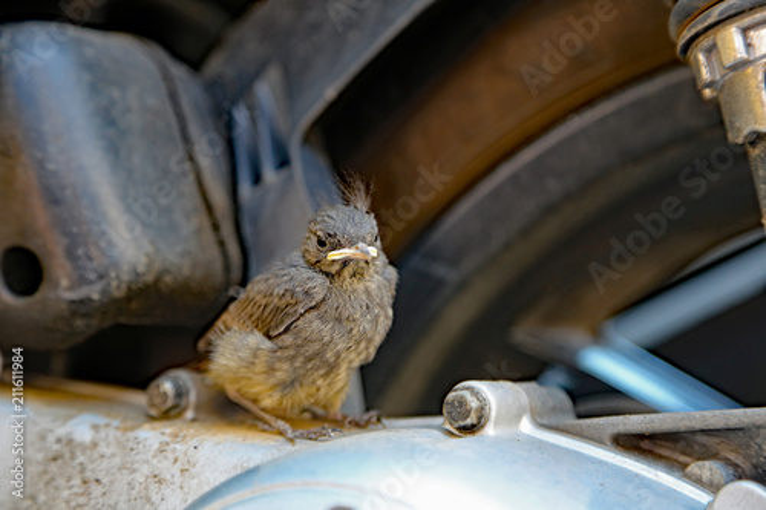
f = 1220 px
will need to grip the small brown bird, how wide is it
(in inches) 1.8 in
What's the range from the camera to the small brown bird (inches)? 15.2 in
